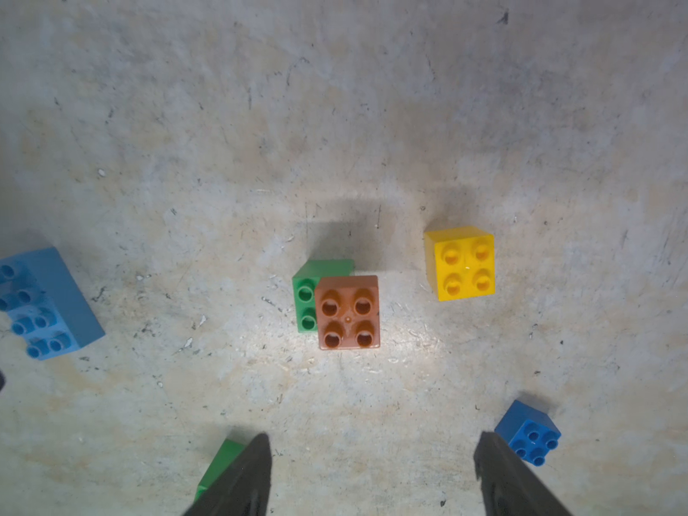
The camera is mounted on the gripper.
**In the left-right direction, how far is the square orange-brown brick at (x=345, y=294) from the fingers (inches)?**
left: 0.7 inches

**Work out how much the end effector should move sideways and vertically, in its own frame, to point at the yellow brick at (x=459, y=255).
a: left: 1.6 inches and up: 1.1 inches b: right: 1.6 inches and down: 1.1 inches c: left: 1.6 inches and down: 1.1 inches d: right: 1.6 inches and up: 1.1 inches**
d

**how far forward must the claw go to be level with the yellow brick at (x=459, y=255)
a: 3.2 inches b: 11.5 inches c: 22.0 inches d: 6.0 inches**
a

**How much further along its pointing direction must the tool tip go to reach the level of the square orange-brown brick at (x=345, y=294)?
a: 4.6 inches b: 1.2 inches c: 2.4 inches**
c

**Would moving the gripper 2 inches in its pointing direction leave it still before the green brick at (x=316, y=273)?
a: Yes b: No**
a

